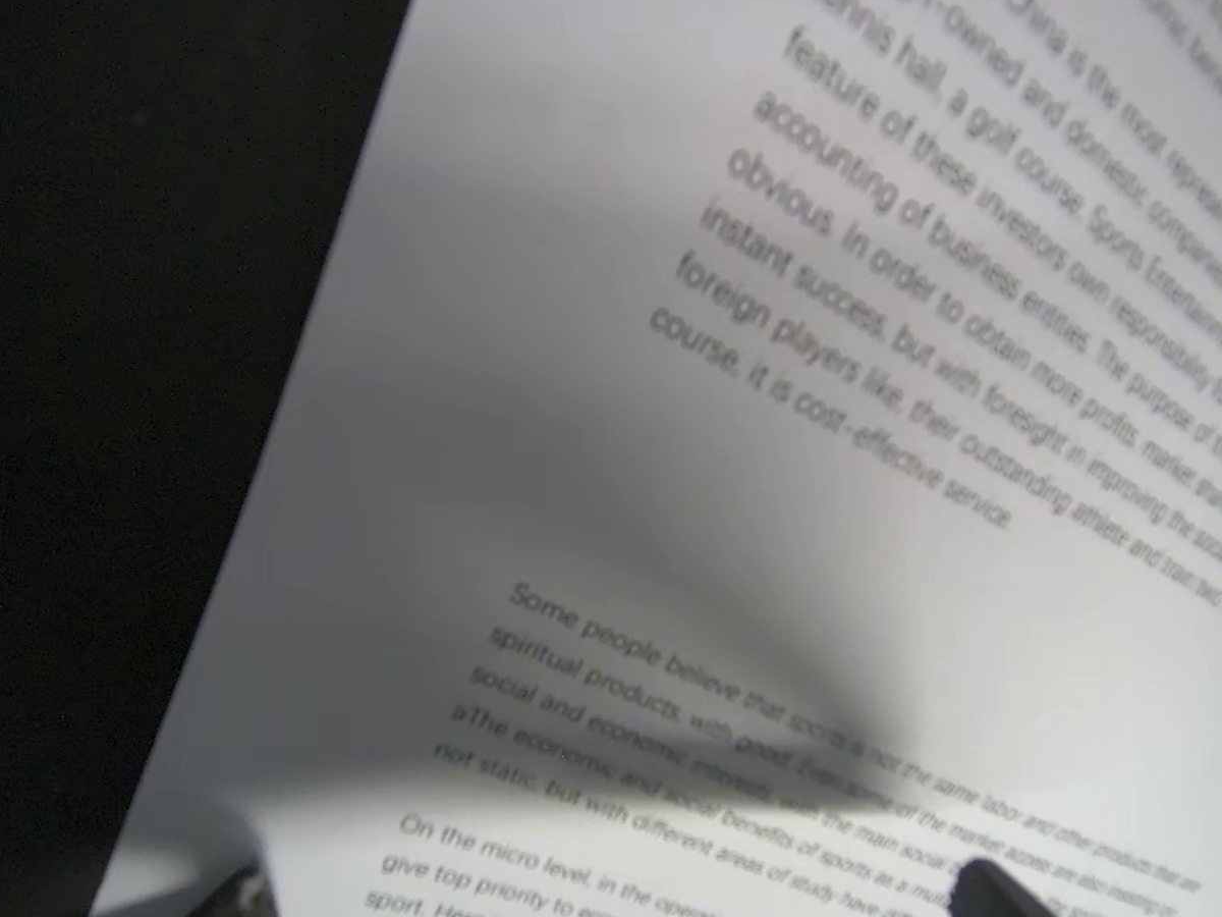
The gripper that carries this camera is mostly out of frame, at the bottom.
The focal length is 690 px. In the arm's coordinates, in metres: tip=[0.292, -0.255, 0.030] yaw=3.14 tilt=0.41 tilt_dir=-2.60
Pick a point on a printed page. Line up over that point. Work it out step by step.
Printed page: pixel (851, 506)
Where the gripper would land: (575, 838)
Gap right in the picture ≈ 0.039 m
Gap up in the picture ≈ 0.049 m
Picture right, in the arm's axes = (cos(yaw), sin(yaw)) = (cos(3.14), sin(3.14)) = (-1.000, 0.002)
Picture up, in the arm's axes = (-sin(yaw), cos(yaw)) = (-0.002, -1.000)
Move = gap right × picture right + gap up × picture up = 0.039 × (-1.000, 0.002) + 0.049 × (-0.002, -1.000) = (-0.039, -0.049) m
Target = tip + move = (0.292, -0.255) + (-0.039, -0.049) = (0.253, -0.304) m
Length of the move = √((-0.039)² + (-0.049)²) = 0.063 m
Lined up already (within 0.02 m)? 0.063 ≥ 0.02, so no
